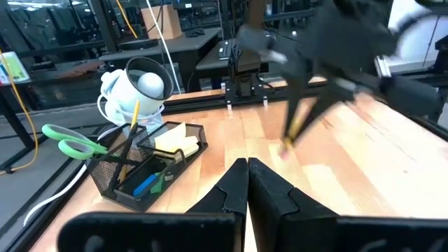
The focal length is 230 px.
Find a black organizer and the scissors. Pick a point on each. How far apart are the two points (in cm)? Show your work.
Black organizer: pixel (134, 158), depth: about 40.8 cm
Scissors: pixel (78, 147), depth: about 31.0 cm
Difference across the image: about 4.8 cm
Depth difference = 40.8 - 31.0 = 9.8 cm
Straight-line distance = sqrt(difference across the image^2 + depth difference^2) = sqrt(4.8^2 + 9.8^2) = 10.9 cm
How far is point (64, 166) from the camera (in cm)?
199.7
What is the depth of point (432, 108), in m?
0.19
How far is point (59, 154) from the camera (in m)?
2.19
